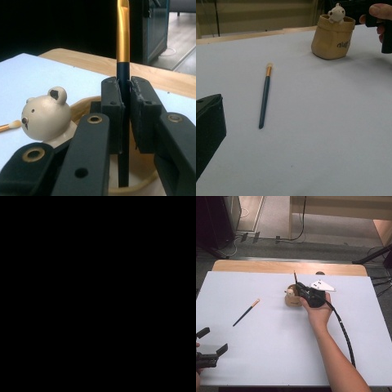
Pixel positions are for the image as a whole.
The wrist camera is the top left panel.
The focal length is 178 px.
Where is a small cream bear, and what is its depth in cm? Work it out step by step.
Position in the image: (46, 114)
Edge pixels: (24, 130), (71, 109)
Apparent span = √((71 − 24)² + (130 − 109)²) = 51 px
Physical span ≈ 2.3 cm
Distance = focal length × physical span ÷ apparent span = 178 × 2.3 ÷ 51 = 8.0 cm
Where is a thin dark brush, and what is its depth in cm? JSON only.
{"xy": [123, 73], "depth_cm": 9.3}
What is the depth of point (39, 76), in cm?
34.6
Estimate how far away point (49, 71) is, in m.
0.360
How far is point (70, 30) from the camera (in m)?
1.248
